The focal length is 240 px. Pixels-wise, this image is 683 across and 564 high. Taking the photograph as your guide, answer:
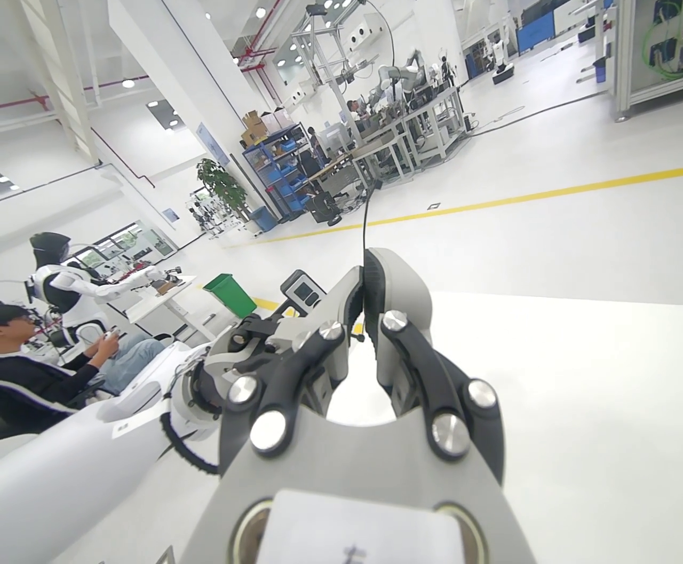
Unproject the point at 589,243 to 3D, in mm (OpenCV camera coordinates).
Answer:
(1282, -116, 1342)

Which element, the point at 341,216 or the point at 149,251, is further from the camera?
the point at 149,251

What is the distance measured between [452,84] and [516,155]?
2049 millimetres

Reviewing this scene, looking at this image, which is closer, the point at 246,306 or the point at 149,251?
the point at 246,306

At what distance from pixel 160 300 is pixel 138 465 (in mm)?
2512

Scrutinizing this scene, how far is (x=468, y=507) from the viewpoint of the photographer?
0.047m

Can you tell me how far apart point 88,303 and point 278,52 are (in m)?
6.901

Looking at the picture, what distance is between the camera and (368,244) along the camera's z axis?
2574mm

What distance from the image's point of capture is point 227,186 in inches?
190.51

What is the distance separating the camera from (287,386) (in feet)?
0.222

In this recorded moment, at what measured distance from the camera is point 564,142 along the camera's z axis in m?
2.365

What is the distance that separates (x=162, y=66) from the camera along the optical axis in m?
3.742

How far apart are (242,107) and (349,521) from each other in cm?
570.8

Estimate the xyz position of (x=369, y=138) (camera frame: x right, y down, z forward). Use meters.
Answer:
(0.124, -2.084, 3.942)

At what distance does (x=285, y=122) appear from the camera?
177.30 inches

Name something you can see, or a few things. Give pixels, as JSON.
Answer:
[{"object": "tie", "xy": [364, 224]}]

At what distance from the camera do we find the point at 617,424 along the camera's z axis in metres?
0.271

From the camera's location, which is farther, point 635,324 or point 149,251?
point 149,251
